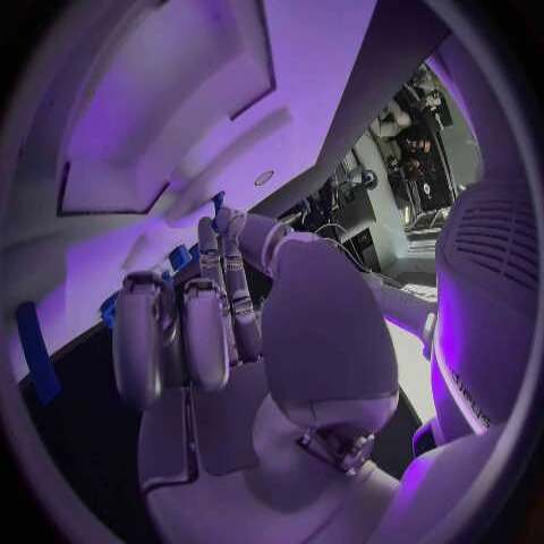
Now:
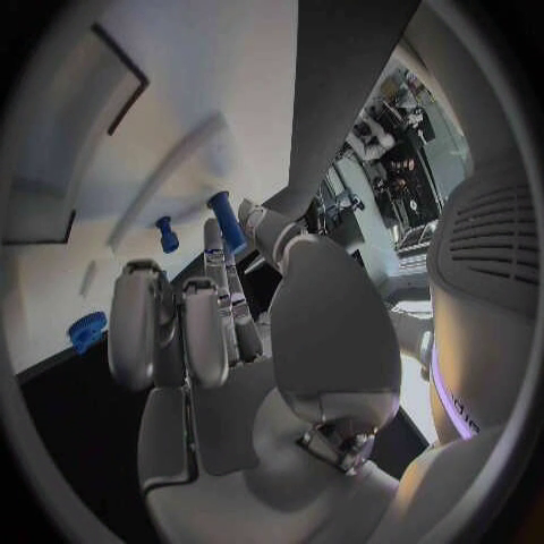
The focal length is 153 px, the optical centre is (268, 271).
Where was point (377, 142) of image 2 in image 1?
[393, 119]
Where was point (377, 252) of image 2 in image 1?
[388, 232]
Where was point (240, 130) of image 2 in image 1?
[295, 122]
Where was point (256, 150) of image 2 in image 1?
[301, 136]
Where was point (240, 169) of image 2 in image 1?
[286, 151]
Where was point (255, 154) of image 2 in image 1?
[299, 140]
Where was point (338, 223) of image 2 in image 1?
[350, 199]
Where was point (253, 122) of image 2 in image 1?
[305, 116]
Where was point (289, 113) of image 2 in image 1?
[332, 109]
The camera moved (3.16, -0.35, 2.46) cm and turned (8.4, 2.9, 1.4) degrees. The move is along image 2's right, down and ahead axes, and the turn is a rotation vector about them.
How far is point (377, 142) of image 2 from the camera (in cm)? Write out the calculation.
Match in image 1: (393, 119)
Lens distortion: too large to triangulate
Depth ~ 151.2 cm
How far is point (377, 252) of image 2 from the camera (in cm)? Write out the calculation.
Match in image 1: (388, 232)
Lens distortion: too large to triangulate
Depth ~ 270.6 cm
